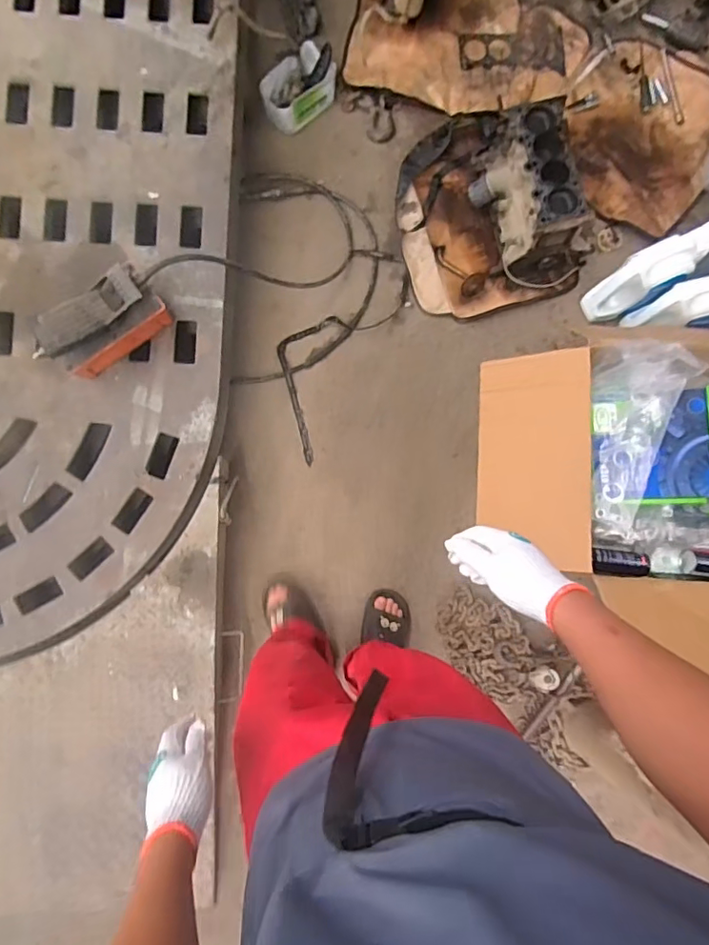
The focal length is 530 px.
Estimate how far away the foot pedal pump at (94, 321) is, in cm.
116.9
